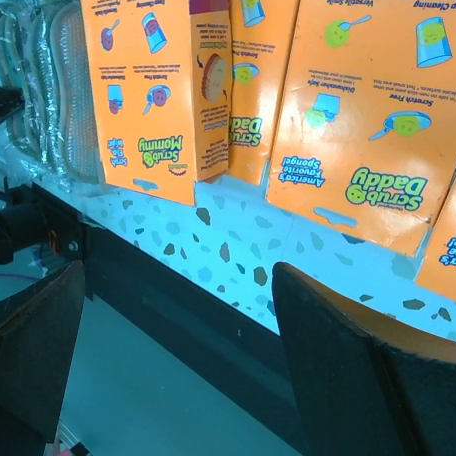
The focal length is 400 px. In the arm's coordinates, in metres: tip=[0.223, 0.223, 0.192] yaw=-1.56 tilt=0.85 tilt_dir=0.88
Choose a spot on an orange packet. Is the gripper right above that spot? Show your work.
Orange packet: pixel (158, 31)
Where the gripper would land: (325, 190)
Error right in the image ~ -0.097 m
Error up in the image ~ 0.093 m
Image right, in the arm's axes = (cos(yaw), sin(yaw)) = (cos(-1.56), sin(-1.56)) = (0.011, -1.000)
Image up, in the arm's axes = (-sin(yaw), cos(yaw)) = (1.000, 0.011)
Move = error right * image right + error up * image up = -0.097 * (0.011, -1.000) + 0.093 * (1.000, 0.011) = (0.092, 0.098) m
New position = tip + move = (0.223, 0.223) + (0.092, 0.098) = (0.315, 0.321) m
Distance to move = sqrt(0.092**2 + 0.098**2) = 0.134 m
Lined up (within 0.02 m)? 0.134 >= 0.02, so no
